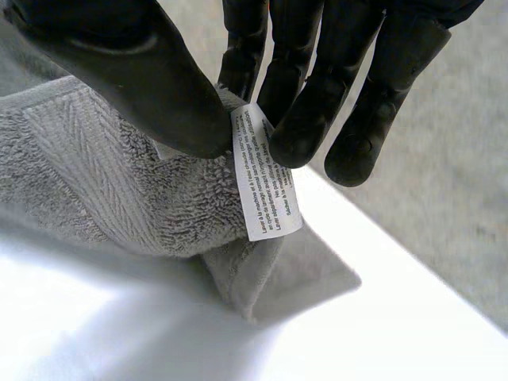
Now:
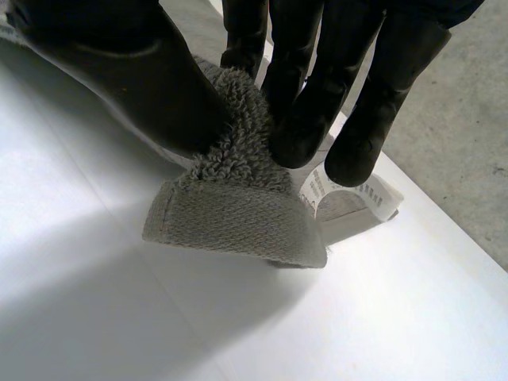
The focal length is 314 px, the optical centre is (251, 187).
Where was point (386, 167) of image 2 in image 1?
[371, 233]
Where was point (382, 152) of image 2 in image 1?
[367, 217]
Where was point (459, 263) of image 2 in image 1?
[456, 335]
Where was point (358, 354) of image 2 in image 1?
out of view
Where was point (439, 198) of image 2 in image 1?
[428, 260]
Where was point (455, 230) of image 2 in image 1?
[448, 295]
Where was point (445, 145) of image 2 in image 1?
[426, 208]
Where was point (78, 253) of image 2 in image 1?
out of view
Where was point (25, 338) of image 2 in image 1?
out of view
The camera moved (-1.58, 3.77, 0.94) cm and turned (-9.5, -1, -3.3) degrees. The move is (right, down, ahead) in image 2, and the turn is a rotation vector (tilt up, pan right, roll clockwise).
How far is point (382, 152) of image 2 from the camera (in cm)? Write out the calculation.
Match in image 1: (367, 217)
Lens distortion: small
Corrected for the turn = (367, 217) rotated by (9.5, 1, 3.3) degrees = (372, 172)
Parallax in y = 172 − 152 = 20 px
Pixels from centre = 172 − 187 = -15 px
Depth = (focal length × move down − pixels from centre × move ahead) / parallax = (314 × 3.77 − (-15) × 0.94) / 20 = (1183.78 − (-14.1)) / 20 = 1197.88 / 20 = 59.9 cm
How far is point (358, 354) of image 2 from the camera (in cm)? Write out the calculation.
Match in image 1: out of view, so can't triangulate
Depth ≈ 19.5 cm
